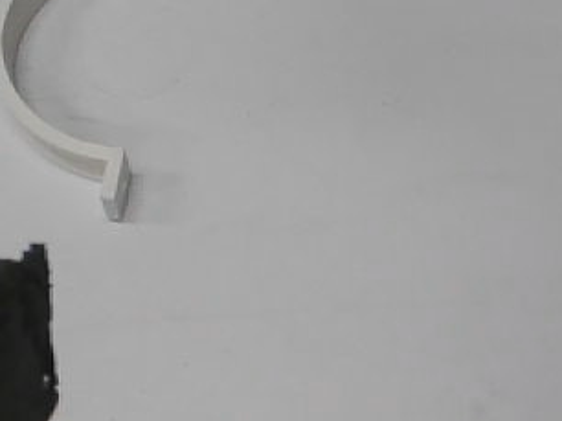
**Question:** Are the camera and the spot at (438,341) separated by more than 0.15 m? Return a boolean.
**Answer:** true

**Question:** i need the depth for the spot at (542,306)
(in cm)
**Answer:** 33.9 cm

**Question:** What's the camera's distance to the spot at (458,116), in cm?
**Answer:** 37.3 cm

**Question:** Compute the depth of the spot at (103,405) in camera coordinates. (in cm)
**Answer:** 32.5 cm

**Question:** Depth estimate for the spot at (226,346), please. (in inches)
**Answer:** 13.1 in

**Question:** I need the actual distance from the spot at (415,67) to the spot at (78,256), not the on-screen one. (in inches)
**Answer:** 6.3 in

